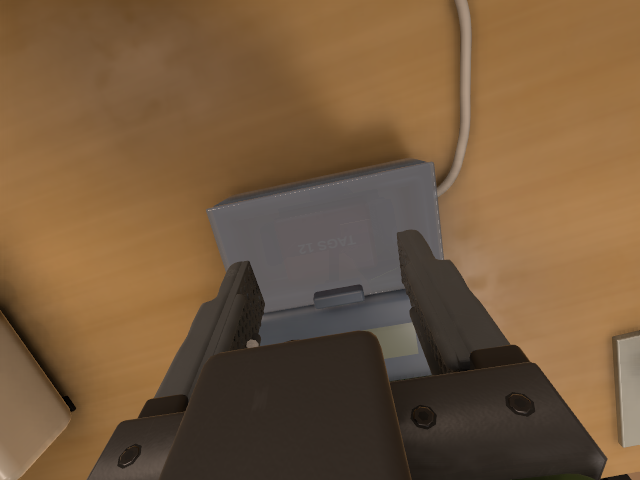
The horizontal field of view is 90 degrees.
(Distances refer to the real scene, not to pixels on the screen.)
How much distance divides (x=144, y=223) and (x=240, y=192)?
0.08 meters

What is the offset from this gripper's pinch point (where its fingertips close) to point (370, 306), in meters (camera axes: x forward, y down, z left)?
(0.040, 0.027, -0.028)

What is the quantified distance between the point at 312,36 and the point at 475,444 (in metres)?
0.21

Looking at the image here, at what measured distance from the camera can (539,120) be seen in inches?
8.00

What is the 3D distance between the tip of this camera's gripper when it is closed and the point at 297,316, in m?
0.06

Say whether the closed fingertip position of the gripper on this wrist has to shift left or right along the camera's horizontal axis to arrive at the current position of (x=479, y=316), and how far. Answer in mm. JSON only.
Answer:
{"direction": "right", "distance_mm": 43}

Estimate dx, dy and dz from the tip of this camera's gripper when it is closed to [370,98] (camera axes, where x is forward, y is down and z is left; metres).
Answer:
(0.045, -0.105, -0.029)

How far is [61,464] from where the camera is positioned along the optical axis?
1.026 feet

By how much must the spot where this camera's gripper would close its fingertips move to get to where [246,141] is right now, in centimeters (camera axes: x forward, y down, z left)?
(5.6, -8.1, 5.3)

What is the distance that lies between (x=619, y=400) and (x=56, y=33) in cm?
49.0

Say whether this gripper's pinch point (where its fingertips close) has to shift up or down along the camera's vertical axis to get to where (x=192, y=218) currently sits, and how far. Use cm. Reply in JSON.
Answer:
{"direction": "up", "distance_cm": 3.0}

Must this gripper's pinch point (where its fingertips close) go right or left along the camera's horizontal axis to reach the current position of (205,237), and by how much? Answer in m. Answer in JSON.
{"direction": "left", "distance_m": 0.088}

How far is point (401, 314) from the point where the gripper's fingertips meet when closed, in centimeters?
7.0

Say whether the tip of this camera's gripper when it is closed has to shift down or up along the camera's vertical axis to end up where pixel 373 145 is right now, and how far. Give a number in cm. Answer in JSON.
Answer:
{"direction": "up", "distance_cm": 7.8}

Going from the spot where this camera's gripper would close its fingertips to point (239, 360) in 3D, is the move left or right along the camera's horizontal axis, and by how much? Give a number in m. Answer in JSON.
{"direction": "left", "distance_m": 0.017}

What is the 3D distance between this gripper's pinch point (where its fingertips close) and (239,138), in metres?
0.12

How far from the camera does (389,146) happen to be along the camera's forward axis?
211 millimetres

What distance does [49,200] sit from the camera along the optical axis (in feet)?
0.76

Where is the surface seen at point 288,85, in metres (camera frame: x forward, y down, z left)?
(0.202, -0.098, 0.020)

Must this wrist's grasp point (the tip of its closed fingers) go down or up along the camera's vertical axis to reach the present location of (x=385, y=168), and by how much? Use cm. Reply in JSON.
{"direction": "up", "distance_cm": 5.6}
